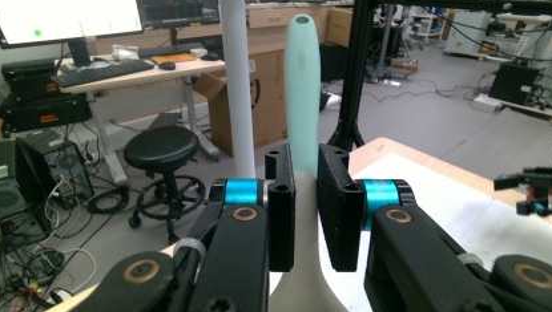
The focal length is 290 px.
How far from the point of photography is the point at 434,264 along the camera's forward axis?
5.3 centimetres

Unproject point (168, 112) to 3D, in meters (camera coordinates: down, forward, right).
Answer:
(-0.382, 2.509, -0.936)

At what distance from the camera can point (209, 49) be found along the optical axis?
198.0 centimetres

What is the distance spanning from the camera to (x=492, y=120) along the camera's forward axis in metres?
2.698

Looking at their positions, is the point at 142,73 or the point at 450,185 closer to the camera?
the point at 450,185

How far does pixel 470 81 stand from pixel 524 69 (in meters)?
1.048

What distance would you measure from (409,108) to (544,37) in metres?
1.432

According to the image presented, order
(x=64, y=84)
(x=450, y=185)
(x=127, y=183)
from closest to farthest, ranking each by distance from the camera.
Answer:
1. (x=450, y=185)
2. (x=64, y=84)
3. (x=127, y=183)

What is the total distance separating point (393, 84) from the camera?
3.552 metres

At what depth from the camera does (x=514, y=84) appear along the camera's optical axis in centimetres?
281.2

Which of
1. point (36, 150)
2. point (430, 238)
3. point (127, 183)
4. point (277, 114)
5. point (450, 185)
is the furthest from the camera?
point (277, 114)

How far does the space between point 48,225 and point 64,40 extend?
869mm

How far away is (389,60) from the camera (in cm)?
402.3

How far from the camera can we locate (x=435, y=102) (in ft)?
10.025

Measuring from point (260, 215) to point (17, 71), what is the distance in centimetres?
276.7

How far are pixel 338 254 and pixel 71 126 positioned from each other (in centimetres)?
278.0

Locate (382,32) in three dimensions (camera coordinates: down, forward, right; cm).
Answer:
(-165.5, 383.4, 142.2)

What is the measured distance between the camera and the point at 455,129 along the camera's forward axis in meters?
2.519

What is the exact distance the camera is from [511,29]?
15.997 feet

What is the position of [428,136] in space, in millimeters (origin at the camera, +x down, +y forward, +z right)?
(-167, 2397, 1278)

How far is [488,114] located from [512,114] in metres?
0.244

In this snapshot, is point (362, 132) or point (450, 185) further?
point (362, 132)

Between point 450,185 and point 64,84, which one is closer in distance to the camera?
point 450,185
